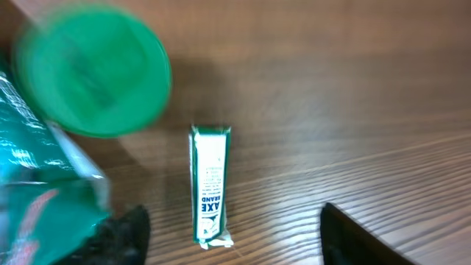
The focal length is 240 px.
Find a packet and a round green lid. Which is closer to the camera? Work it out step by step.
Packet: pixel (210, 138), depth: about 19.6 cm
Round green lid: pixel (93, 73), depth: about 12.0 cm
Compare the depths: 12.0 < 19.6
Answer: round green lid
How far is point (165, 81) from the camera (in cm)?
13.1
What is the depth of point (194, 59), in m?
0.218
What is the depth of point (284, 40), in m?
0.244
